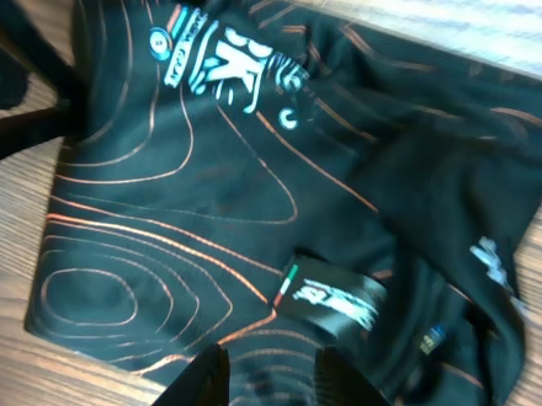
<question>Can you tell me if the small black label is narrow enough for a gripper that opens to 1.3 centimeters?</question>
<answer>Nope</answer>
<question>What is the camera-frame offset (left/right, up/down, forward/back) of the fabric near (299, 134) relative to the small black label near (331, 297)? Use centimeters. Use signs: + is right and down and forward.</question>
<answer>[-1.5, -7.0, -1.0]</answer>
